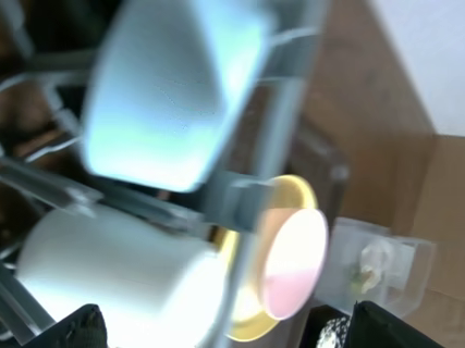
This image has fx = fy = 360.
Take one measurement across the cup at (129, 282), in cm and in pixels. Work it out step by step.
True size ≈ 10.6 cm
Endpoints: (24, 246), (218, 314)
Size in pixels = √((218 − 24)² + (314 − 246)²) = 206 px
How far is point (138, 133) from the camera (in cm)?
14.2
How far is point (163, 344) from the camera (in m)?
0.17
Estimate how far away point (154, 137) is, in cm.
14.5
